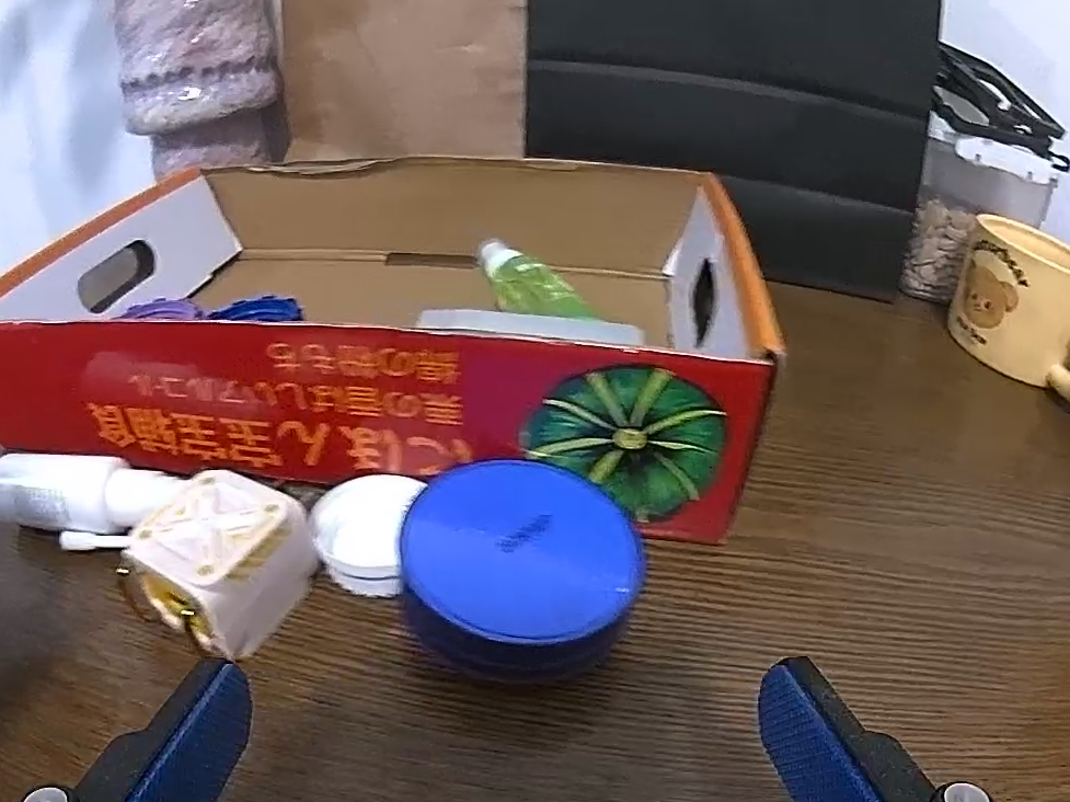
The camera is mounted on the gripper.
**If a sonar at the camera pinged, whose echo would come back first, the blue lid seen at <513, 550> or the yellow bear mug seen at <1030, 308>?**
the blue lid

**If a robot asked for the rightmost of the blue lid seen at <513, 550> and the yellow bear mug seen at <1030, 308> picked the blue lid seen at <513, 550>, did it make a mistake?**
yes

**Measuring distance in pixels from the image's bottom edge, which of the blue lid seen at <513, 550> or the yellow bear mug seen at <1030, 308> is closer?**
the blue lid

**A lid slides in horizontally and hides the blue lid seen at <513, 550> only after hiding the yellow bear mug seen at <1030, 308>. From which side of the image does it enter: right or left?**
right

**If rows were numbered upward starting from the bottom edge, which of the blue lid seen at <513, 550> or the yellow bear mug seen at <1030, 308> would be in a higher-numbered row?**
the yellow bear mug

